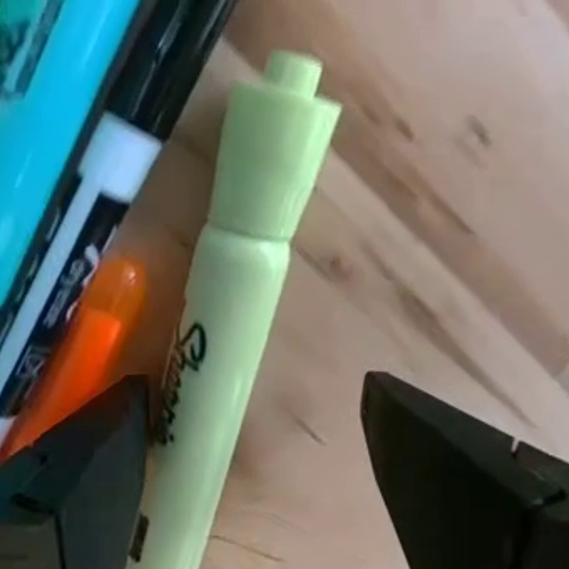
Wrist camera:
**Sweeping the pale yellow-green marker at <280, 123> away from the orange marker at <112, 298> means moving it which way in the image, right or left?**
right

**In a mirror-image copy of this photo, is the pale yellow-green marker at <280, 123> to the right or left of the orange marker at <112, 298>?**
left

